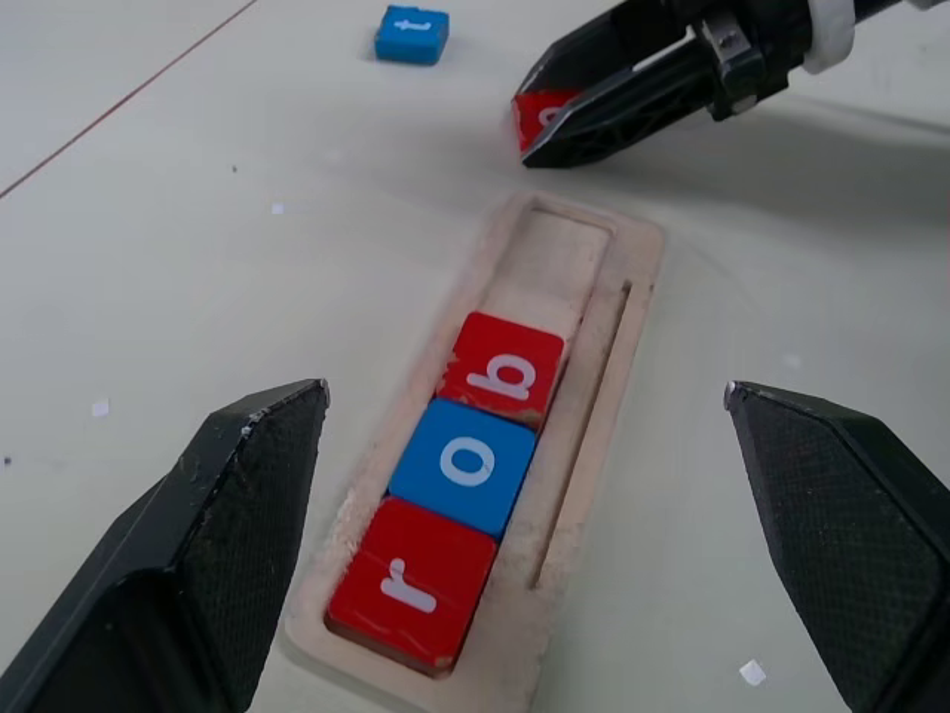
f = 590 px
Prompt: With the block @ (404,600) as reference, answer right or left: where is the wooden tray @ (561,268) in the image?
Response: right

Prompt: If the robot picked up the block @ (404,600), which way would it have to carry it in the image to reach the wooden tray @ (561,268), down or up?
Response: up

Prompt: In this gripper camera view, is the block @ (404,600) narrow enough to fit between fingers that open to 1.8 in?
Response: yep

